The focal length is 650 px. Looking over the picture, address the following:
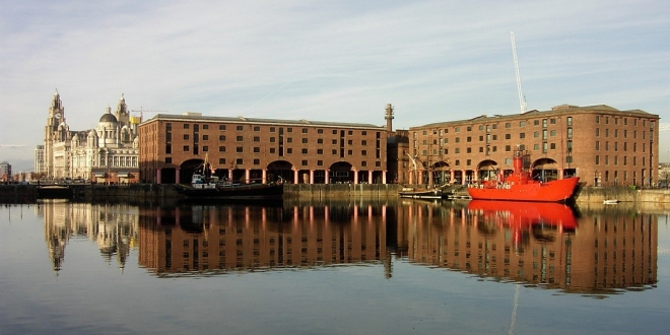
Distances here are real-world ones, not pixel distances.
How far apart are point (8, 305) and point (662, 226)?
46.2m

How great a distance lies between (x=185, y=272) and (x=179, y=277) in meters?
1.22

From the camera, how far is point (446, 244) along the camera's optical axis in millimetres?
36312

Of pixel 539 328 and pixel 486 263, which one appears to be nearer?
pixel 539 328

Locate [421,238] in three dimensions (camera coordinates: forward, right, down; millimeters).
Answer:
(39688, 5312, 4318)

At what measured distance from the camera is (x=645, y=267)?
28.0 m

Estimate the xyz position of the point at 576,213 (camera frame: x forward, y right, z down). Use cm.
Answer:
(6562, 2440, 467)

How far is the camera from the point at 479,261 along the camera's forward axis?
1155 inches

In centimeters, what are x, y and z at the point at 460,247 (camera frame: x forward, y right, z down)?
(3469, 671, 426)

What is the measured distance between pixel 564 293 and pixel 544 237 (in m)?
18.9

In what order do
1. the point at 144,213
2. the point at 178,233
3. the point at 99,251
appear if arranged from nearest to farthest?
the point at 99,251 < the point at 178,233 < the point at 144,213

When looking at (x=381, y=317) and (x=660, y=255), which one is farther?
(x=660, y=255)

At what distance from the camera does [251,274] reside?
83.8 ft

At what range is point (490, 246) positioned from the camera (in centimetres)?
3497

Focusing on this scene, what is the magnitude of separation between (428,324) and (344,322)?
230 cm

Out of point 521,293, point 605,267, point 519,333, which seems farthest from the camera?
point 605,267

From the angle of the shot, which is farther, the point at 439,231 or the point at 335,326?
the point at 439,231

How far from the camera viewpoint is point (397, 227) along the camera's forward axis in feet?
156

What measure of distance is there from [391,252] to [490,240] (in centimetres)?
825

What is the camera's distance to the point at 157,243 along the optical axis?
36.0 meters

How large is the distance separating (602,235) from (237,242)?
2339 cm

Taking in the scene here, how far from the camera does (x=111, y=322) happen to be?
17.7 metres

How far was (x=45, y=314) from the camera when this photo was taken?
60.8 feet
